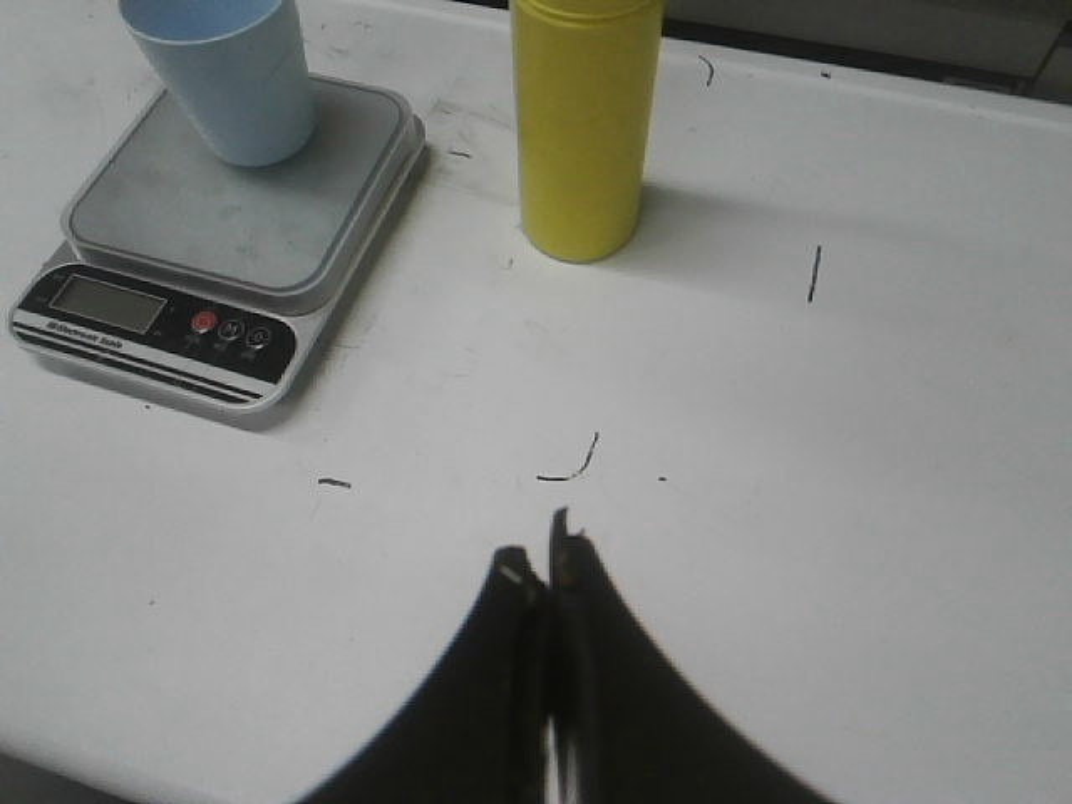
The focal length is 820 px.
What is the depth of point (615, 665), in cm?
8.1
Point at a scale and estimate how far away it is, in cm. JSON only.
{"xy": [198, 277], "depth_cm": 39.4}
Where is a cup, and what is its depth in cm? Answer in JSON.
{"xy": [228, 57], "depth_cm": 35.4}
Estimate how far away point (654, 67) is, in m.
0.351
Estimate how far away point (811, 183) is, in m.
0.462
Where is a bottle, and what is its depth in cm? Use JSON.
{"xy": [587, 54], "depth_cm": 32.8}
